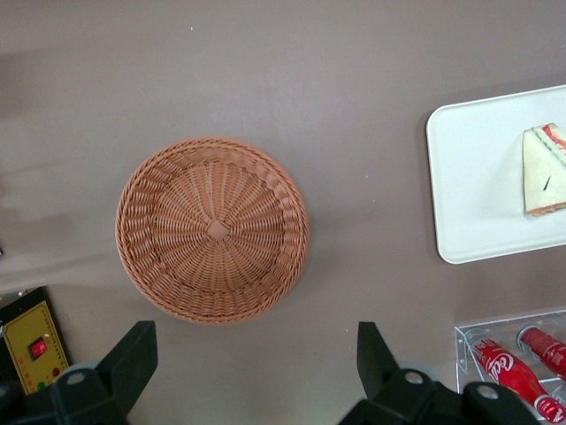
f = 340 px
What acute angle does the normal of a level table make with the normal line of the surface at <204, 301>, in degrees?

approx. 62 deg

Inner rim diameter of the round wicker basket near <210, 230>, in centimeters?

approx. 27 centimetres

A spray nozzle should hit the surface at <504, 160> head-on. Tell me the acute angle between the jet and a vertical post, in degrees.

approx. 0 deg

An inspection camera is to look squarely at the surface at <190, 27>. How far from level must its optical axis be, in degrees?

approx. 90 deg

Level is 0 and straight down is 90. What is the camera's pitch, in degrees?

approx. 80 deg

